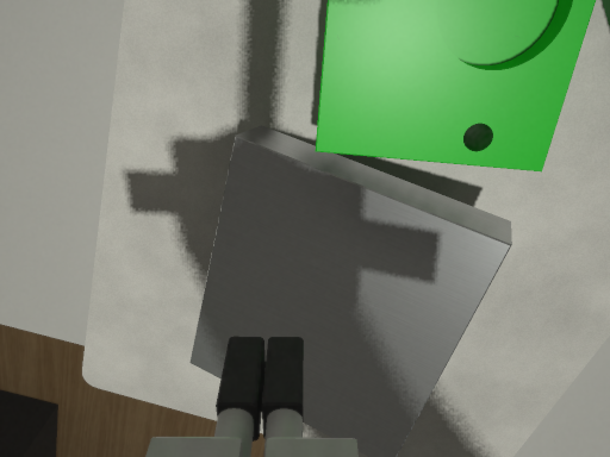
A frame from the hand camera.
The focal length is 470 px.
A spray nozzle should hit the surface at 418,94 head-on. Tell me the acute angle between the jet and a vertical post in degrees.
0
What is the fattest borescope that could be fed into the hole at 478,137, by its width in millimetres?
10
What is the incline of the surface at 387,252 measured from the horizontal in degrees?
17
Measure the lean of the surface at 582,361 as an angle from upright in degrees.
88
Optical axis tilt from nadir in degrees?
27
